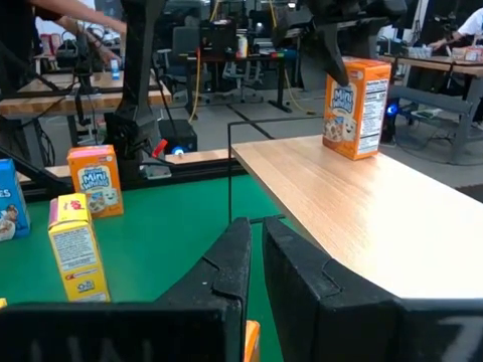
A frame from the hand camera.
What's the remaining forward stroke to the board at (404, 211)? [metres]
Roughly 0.194 m.

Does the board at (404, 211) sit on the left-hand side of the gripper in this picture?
No.

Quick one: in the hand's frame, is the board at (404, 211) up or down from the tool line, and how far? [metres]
0.085 m down.

